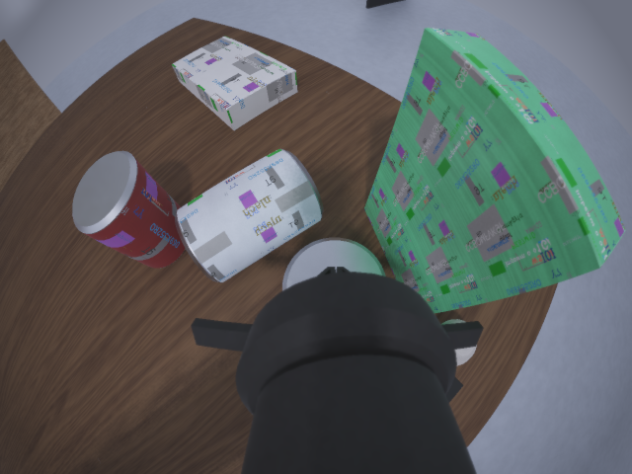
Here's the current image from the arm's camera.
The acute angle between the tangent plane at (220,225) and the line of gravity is 68 degrees.
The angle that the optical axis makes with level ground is 70 degrees.
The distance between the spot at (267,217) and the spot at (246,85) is 0.203 m.
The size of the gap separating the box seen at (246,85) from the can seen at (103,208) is 0.119 m.
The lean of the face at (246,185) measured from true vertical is 85 degrees.
